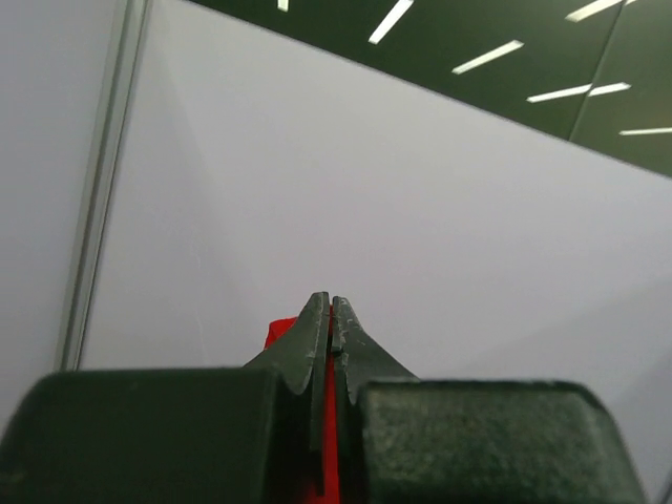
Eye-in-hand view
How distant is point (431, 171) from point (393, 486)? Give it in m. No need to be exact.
~0.64 m

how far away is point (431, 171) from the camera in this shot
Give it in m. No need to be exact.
~0.64 m

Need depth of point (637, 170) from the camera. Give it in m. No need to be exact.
~0.67 m

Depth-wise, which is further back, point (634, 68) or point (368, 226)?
point (634, 68)

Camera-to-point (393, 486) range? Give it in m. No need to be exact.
~0.03 m

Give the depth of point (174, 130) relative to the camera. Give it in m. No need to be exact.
~0.58 m

